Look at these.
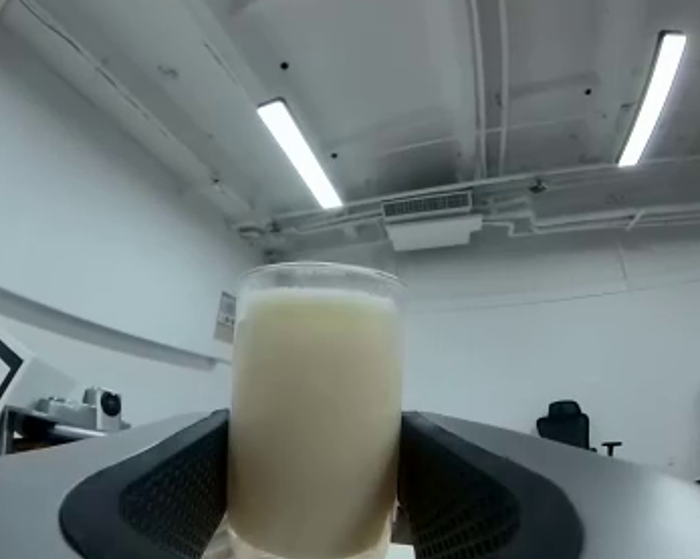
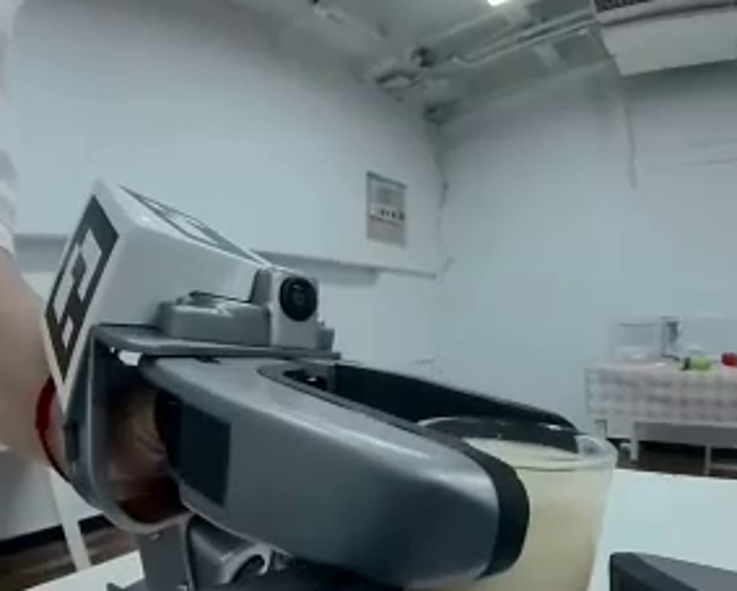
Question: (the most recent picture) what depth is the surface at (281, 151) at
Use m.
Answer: The surface at (281, 151) sits 2.69 m from the camera.

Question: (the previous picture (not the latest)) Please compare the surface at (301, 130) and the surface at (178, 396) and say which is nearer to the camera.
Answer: When the surface at (301, 130) and the surface at (178, 396) are compared by distance to the camera, the closer is the surface at (301, 130).

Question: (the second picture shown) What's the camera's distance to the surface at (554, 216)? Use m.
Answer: From the lens, the surface at (554, 216) is about 2.86 m away.

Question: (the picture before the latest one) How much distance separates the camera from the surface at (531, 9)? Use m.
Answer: Seen from the camera, the surface at (531, 9) lies at a depth of 1.65 m.

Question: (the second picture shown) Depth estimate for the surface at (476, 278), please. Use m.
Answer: The camera is separated from the surface at (476, 278) by 3.37 m.

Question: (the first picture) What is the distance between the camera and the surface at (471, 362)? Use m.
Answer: The surface at (471, 362) lies at roughly 3.11 m from the camera.

